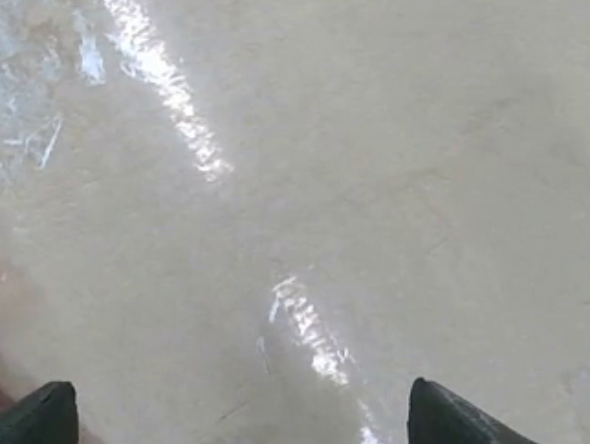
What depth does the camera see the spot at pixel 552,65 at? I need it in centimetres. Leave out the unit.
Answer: 31
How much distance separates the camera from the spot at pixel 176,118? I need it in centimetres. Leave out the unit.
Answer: 30
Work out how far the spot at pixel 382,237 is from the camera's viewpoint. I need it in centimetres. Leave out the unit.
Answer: 29
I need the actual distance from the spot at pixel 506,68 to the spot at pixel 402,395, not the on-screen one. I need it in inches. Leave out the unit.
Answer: 5
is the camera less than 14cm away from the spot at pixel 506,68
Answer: No.
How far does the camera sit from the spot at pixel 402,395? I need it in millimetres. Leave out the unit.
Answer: 279
